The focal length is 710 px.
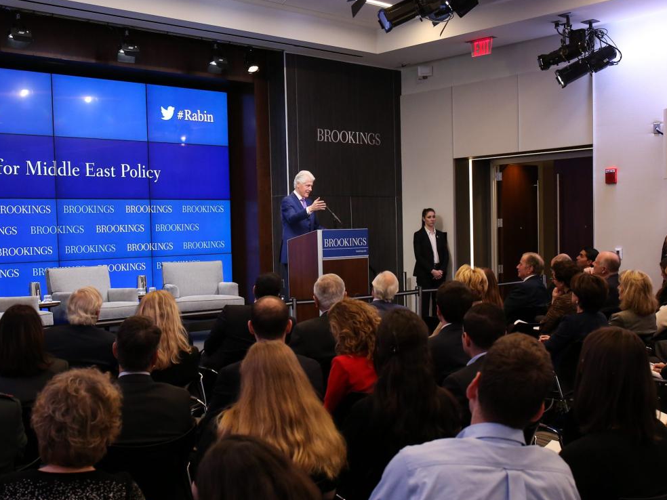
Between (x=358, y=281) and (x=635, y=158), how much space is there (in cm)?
369

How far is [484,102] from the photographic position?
980cm

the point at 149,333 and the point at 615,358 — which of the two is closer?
the point at 615,358

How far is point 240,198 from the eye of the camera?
31.9ft

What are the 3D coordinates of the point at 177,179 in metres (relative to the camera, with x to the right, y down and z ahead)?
(-2.04, -0.92, 9.20)

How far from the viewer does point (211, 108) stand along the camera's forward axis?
31.1 feet

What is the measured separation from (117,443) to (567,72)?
7.30 meters

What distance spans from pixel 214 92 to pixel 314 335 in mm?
6475

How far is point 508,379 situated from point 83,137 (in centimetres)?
780

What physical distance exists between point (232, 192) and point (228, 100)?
1257mm

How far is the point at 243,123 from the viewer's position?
31.5 ft

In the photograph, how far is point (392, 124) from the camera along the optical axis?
35.1 feet

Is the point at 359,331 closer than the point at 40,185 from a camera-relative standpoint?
Yes

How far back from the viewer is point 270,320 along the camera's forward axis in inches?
128

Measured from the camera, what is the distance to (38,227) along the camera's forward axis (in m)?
8.12

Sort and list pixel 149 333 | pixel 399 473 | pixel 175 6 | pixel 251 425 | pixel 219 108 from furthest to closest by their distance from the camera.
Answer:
pixel 219 108, pixel 175 6, pixel 149 333, pixel 251 425, pixel 399 473

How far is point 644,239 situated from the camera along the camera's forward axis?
27.7ft

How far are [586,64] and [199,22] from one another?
4.38m

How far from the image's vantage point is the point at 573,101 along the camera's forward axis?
8.97 m

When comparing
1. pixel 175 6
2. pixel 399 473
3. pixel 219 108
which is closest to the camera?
pixel 399 473

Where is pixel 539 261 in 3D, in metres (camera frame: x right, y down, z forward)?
(1.66, 0.09, 5.89)

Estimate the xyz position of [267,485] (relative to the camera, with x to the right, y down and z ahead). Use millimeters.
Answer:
(-106, 377, 1140)

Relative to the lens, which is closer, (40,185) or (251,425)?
(251,425)
